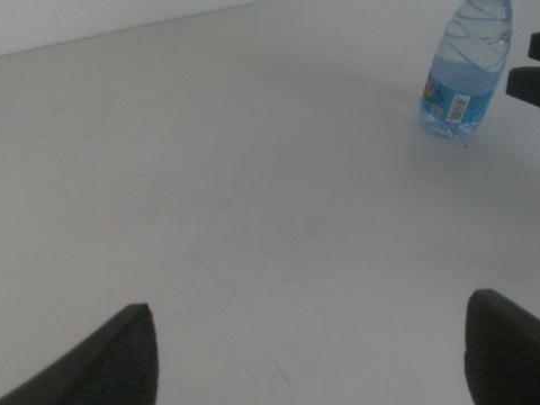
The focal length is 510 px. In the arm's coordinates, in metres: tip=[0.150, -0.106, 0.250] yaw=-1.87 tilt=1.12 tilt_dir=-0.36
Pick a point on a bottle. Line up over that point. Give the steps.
Bottle: at (473, 50)
Spot straight below the gripper: below the picture
Offset right in the picture ≈ 0.164 m
Offset up in the picture ≈ 0.341 m
Picture right, in the arm's axes = (cos(yaw), sin(yaw)) = (cos(-1.87), sin(-1.87)) = (-0.295, -0.956)
Picture up, in the arm's axes = (-sin(yaw), cos(yaw)) = (0.956, -0.295)
Move = offset right × picture right + offset up × picture up = 0.164 × (-0.295, -0.956) + 0.341 × (0.956, -0.295) = (0.278, -0.257) m
Target = tip + move = (0.150, -0.106) + (0.278, -0.257) = (0.428, -0.363) m
Distance to move = √(0.278² + (-0.257)²) = 0.379 m
Lined up before moving (within 0.02 m)? 0.379 ≥ 0.02, so no
